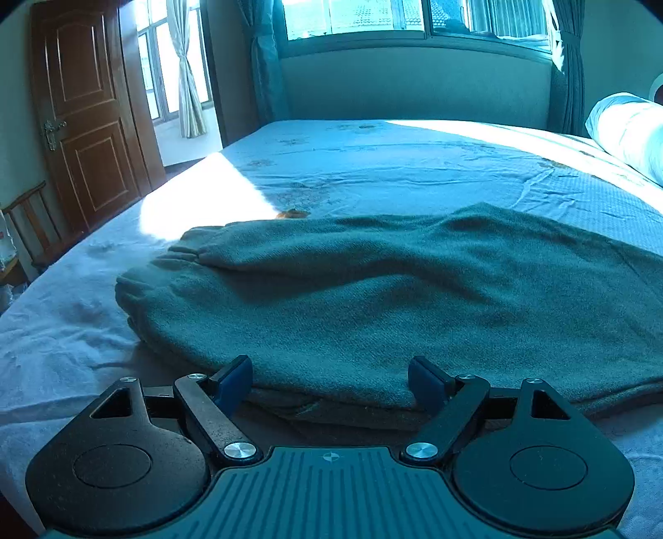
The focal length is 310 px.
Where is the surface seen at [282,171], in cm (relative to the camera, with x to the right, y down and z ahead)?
(-9.5, -22.6, 56.9)

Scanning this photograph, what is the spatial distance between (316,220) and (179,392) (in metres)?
0.259

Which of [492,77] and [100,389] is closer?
[100,389]

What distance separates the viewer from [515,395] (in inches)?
3.31

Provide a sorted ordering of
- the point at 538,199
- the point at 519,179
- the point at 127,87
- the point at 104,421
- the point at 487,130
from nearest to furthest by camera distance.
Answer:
the point at 104,421, the point at 538,199, the point at 519,179, the point at 487,130, the point at 127,87

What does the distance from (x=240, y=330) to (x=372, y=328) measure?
0.291 ft

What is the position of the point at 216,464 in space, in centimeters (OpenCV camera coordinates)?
(-2.7, 4.2, 6.2)

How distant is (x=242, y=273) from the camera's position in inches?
9.68

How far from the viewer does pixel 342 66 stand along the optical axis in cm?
133.7

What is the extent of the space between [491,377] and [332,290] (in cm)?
12.8

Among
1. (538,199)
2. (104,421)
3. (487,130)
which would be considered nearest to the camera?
(104,421)

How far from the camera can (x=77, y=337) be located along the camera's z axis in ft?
0.757

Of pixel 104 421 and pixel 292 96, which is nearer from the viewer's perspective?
pixel 104 421

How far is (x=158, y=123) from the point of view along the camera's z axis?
3079mm

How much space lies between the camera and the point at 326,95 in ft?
4.697

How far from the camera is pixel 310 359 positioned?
0.584 ft

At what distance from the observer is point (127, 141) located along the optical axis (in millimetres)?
1677

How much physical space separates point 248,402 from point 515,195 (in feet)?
1.406

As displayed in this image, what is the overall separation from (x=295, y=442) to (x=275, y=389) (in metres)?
0.030

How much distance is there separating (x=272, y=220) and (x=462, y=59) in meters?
1.637

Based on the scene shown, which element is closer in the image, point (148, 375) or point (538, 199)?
point (148, 375)

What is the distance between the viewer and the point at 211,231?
292 millimetres

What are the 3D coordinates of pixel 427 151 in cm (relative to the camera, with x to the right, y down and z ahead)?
(20.2, -28.8, 59.2)
